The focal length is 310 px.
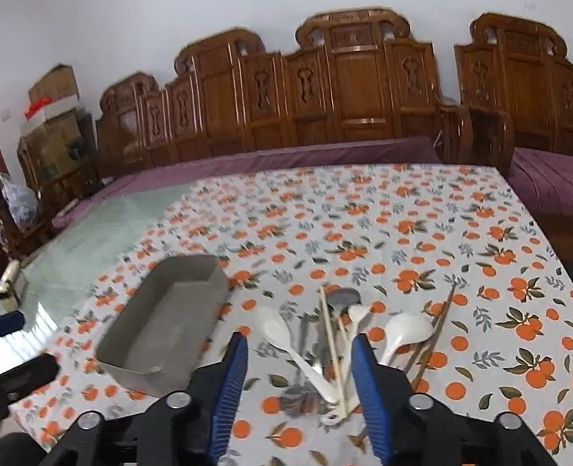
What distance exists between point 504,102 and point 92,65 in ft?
8.178

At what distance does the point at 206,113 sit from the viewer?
1.544 m

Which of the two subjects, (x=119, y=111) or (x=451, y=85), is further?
(x=119, y=111)

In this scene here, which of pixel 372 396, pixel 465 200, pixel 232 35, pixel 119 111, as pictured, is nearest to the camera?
pixel 372 396

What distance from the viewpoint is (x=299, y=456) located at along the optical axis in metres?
0.223

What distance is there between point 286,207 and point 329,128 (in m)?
0.864

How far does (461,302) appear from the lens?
1.101ft

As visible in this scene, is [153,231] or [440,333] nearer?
[440,333]

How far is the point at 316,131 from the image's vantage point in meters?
1.386

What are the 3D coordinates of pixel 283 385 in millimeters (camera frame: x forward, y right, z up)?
(296, -5, -159)

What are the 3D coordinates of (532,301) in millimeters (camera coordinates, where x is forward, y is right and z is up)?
(301, 322, -80)

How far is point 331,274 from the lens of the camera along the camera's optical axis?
0.434m

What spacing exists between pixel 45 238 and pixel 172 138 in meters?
1.075

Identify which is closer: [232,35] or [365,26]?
[365,26]

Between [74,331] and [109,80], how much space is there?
194.8 cm

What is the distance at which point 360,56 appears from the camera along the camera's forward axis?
3.967ft

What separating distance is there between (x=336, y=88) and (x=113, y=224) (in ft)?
3.558

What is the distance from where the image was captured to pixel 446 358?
10.85 inches

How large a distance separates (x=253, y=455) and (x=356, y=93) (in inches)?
54.51

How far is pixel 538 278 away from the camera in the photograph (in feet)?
1.083

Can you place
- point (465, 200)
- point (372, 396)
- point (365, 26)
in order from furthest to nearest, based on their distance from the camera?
point (365, 26) → point (465, 200) → point (372, 396)

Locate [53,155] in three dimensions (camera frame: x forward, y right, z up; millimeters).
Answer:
(1611, -1588, 580)

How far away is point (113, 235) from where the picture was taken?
74.5 cm
